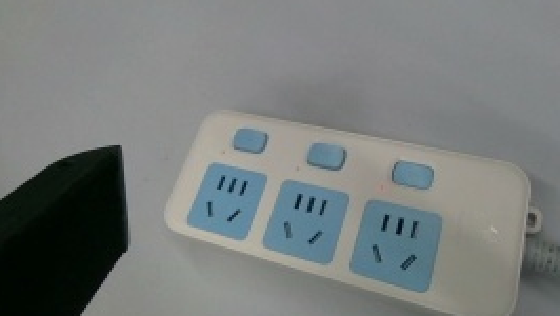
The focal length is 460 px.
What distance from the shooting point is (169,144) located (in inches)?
11.38

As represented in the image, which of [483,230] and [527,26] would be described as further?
[527,26]

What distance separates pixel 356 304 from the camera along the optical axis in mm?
221

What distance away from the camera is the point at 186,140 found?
11.29 inches

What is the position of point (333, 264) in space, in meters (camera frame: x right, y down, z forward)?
(0.024, 0.046, 0.203)

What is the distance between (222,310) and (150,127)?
0.13 meters

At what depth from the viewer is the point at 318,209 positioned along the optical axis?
214mm

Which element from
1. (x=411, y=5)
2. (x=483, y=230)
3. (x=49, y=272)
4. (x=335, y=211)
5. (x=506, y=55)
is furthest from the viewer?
(x=411, y=5)

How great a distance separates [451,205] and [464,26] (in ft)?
0.41

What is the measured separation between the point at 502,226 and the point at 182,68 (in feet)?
0.72

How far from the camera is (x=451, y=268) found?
7.44 inches

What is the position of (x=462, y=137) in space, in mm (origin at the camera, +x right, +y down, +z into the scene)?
(97, -11, 238)

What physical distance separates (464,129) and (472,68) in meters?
0.04

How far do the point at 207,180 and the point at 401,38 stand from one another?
14.3 cm

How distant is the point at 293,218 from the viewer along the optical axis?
0.708 feet

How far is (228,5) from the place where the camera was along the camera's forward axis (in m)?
0.32

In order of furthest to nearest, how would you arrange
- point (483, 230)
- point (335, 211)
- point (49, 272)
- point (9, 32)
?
point (9, 32), point (335, 211), point (483, 230), point (49, 272)

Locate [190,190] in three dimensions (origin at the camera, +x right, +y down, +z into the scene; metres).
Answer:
(-0.045, 0.016, 0.237)

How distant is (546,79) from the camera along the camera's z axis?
238mm

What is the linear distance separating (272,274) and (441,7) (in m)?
0.19

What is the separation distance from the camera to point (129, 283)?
259 millimetres

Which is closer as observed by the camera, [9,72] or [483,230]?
[483,230]

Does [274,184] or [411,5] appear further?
[411,5]
